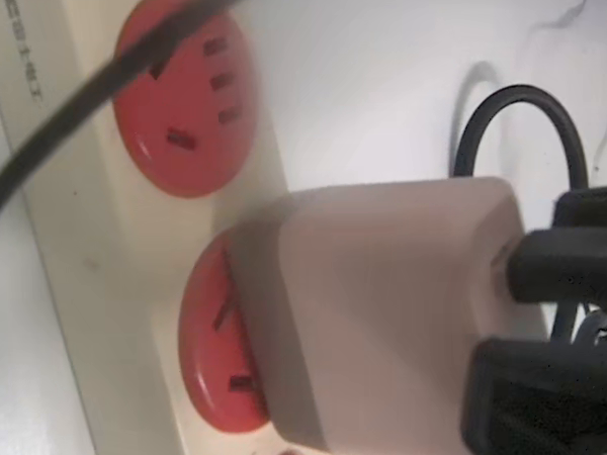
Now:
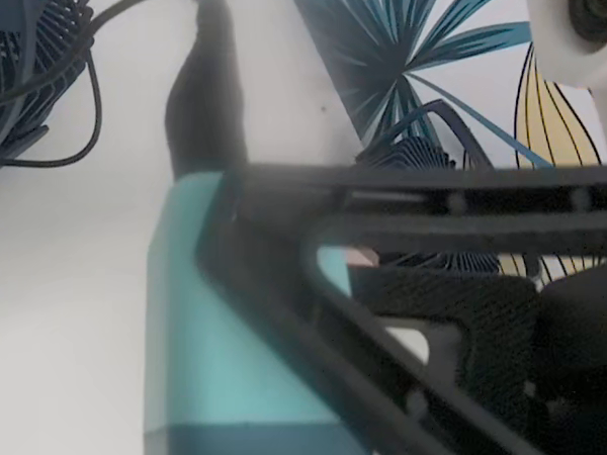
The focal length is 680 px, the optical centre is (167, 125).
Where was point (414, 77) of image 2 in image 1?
out of view
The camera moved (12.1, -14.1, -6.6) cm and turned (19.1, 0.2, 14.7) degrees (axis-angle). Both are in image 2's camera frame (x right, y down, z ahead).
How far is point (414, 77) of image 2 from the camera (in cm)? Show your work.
In image 1: out of view, so can't triangulate
Depth by eye ≈ 65.3 cm
